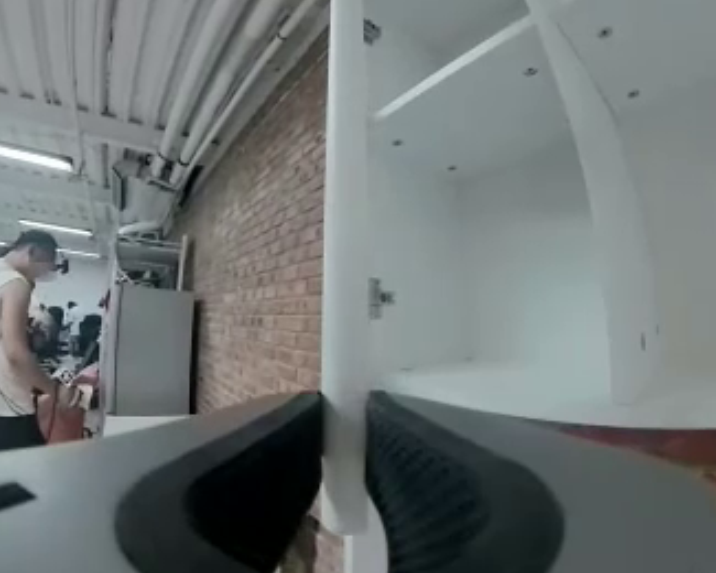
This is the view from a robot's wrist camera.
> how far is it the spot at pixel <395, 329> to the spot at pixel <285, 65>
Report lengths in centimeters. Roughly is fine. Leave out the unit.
154
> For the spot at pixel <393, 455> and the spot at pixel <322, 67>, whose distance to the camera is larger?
spot at pixel <322, 67>
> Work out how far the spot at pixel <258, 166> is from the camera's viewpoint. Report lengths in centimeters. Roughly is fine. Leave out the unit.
156
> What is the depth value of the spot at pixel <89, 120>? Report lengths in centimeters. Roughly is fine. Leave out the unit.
203
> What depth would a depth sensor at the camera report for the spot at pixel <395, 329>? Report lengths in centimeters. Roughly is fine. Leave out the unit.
43
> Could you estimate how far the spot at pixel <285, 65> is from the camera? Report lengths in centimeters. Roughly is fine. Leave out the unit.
138
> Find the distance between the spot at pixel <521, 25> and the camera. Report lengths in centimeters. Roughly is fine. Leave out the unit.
23
